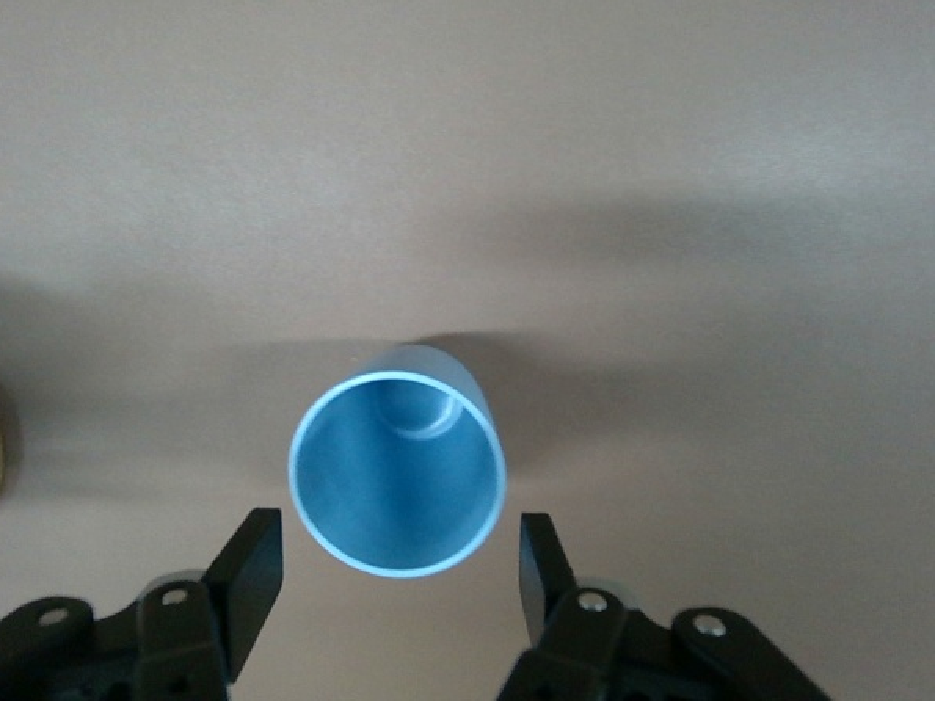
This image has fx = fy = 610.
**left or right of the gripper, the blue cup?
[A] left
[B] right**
A

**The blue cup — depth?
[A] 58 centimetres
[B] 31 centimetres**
B

